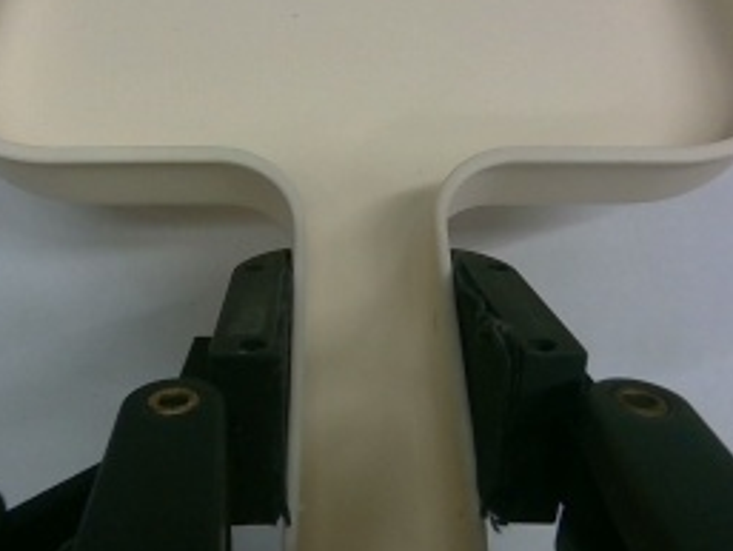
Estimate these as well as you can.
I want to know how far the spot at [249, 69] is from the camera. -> ~12.7 cm
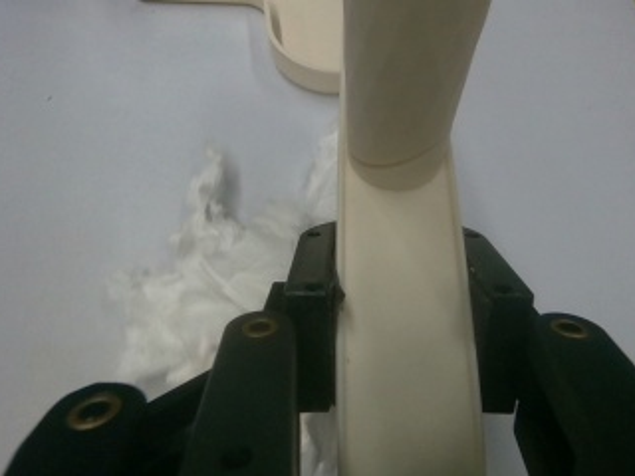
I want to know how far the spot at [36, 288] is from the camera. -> ~17.8 cm
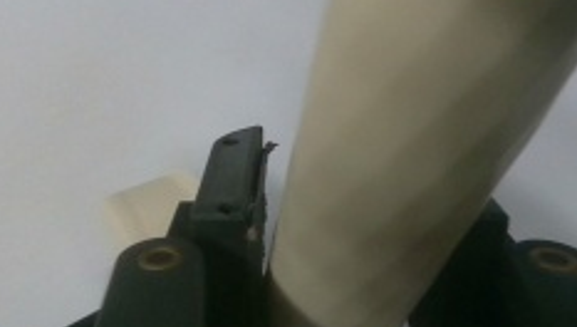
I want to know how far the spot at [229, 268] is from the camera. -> ~8.0 cm
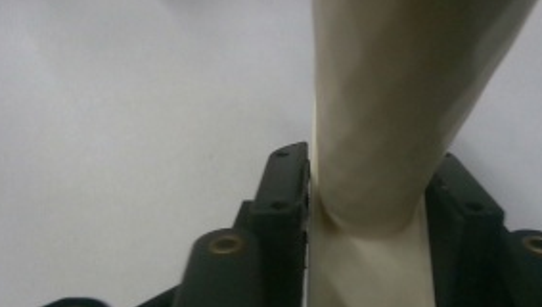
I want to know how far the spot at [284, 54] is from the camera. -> ~23.1 cm
